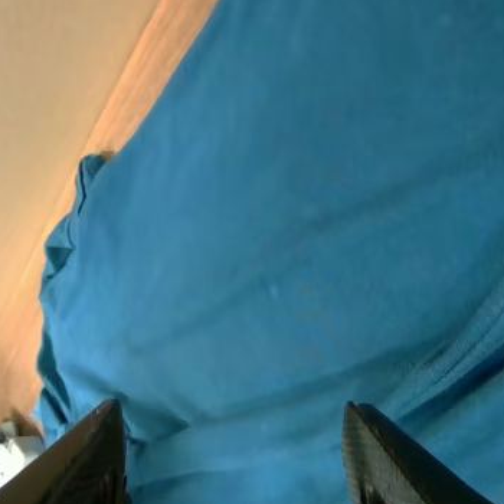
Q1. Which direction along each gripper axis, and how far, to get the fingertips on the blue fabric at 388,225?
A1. Move 7.6 cm right, 2.0 cm down and 16.4 cm forward.

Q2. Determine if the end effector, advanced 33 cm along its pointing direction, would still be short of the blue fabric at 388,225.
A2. nope

